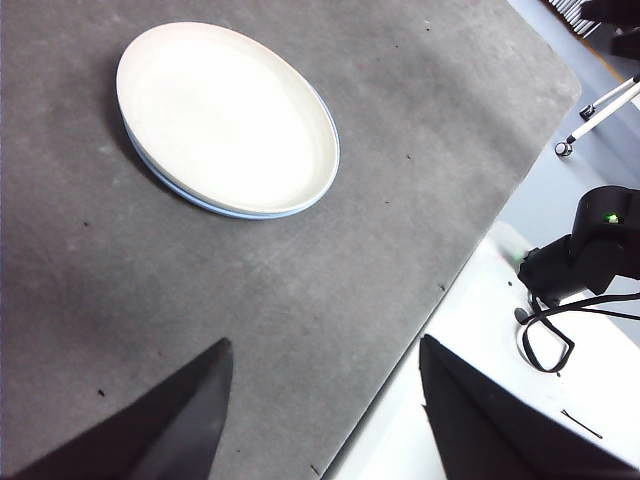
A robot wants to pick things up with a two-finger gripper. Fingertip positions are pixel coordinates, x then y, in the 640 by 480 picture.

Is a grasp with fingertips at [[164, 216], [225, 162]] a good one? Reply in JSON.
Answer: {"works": true}

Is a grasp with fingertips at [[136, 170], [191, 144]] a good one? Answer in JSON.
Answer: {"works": true}

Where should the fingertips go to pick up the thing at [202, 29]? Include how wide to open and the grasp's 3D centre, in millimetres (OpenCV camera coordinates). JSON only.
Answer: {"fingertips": [[130, 180], [195, 131]], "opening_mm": 79, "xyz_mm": [-138, -73, 386]}

